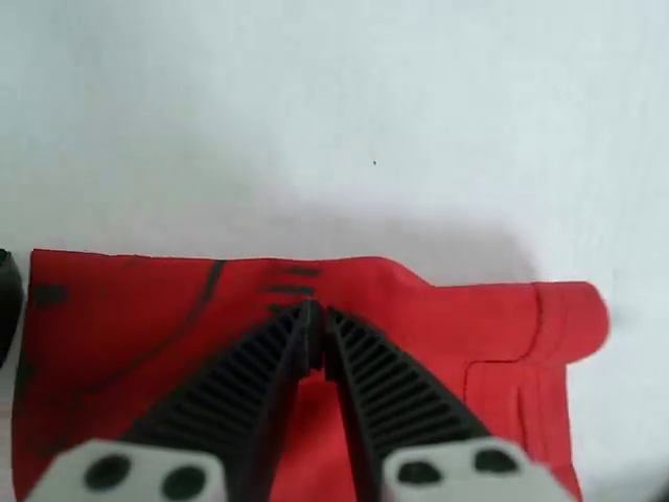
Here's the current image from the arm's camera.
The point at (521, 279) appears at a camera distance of 15.8 cm.
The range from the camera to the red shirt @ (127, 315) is 14.6 cm.
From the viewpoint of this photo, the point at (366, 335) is 11.6 cm away.
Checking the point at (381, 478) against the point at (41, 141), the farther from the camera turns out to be the point at (41, 141).
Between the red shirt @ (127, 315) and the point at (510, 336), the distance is 11.7 cm.
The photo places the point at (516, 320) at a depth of 14.2 cm.
